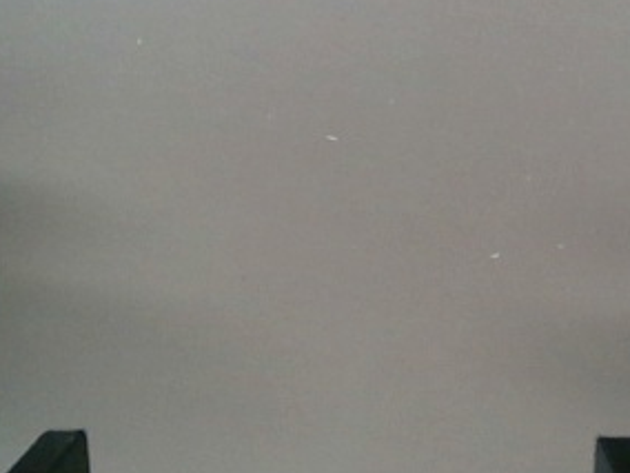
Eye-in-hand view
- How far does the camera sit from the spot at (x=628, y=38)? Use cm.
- 47.0 cm
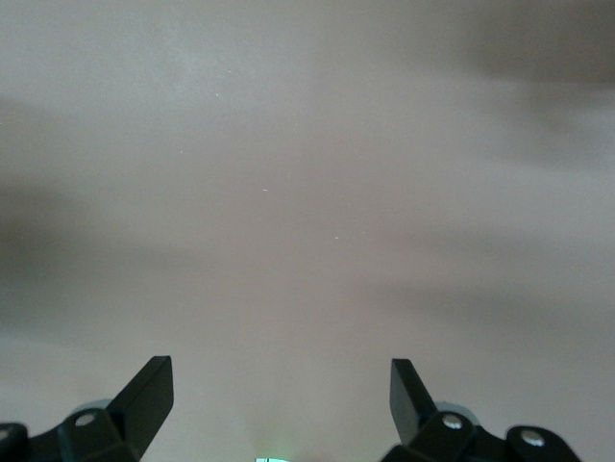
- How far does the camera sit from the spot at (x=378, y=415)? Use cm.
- 61.0 cm
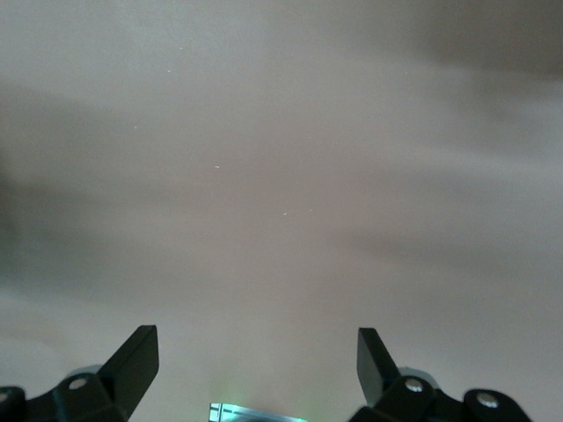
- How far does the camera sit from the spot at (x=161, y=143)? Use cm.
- 50.2 cm
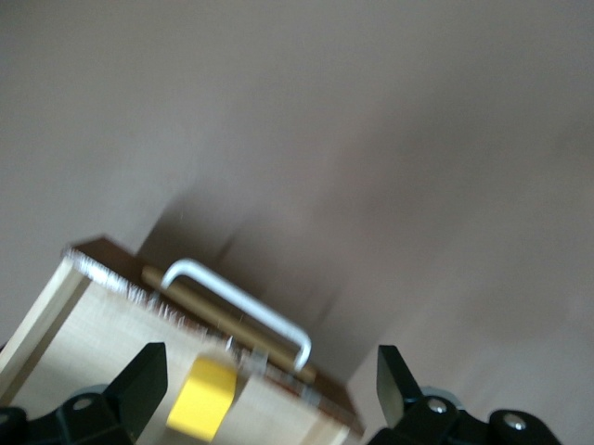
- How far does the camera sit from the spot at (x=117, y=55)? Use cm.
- 45.3 cm
